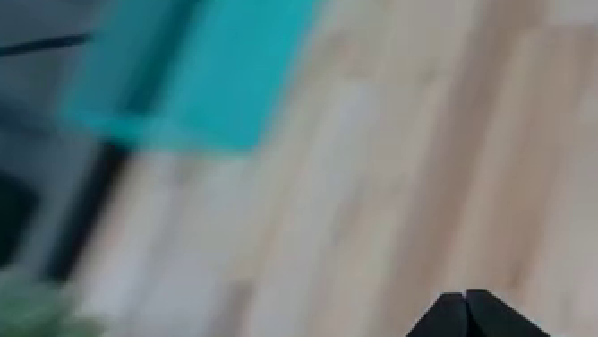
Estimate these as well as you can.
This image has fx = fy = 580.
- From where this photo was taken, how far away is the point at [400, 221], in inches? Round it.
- 12 in.
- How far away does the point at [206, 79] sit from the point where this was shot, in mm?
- 400 mm.
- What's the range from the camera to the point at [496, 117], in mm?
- 298 mm.
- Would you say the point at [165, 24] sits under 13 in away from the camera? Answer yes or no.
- No.
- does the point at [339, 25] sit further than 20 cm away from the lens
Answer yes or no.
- Yes.
